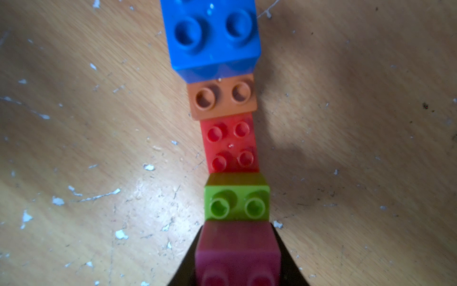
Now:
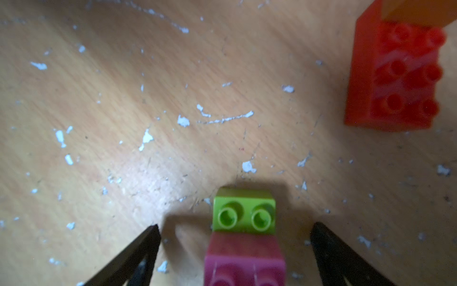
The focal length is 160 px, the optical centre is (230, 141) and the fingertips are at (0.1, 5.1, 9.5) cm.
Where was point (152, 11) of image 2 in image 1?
[8, 99]
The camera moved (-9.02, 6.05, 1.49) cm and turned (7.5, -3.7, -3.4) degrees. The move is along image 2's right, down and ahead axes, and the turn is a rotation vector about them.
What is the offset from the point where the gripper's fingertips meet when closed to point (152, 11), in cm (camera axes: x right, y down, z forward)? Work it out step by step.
Same point in image 1: (8, 99)
Lens distortion: small
Without the rotation = (8, 99) rotated by (-7.5, 3.7, 3.4) degrees = (43, 112)
Shift in x = 43 - 152 = -109 px
Pixels from centre = 43 - 230 = -187 px
Depth = (focal length * move right - pixels from centre * move ahead) / shift = (160 * (-9.02) - (-187) * 1.49) / (-109) = (-1443.2 - (-278.63)) / (-109) = -1164.57 / (-109) = 10.7 cm
Right of the camera: about -5.2 cm
Down from the camera: about -8.1 cm
From the fingertips = (right, down, depth) - fingertips = (-5.2, -8.1, 10.7) - (0.1, 5.1, 9.5) = (-5.3, -13.2, 1.2) cm
Between the fingers? no
